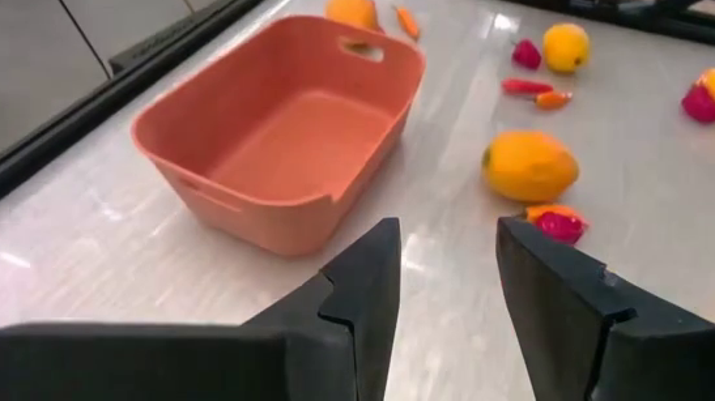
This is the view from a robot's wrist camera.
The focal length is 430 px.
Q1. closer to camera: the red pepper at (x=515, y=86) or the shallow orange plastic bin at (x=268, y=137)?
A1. the shallow orange plastic bin

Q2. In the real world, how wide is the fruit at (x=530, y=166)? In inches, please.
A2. 2.9 in

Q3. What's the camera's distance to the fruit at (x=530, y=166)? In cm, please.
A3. 32.4 cm

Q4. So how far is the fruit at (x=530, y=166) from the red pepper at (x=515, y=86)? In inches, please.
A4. 6.3 in

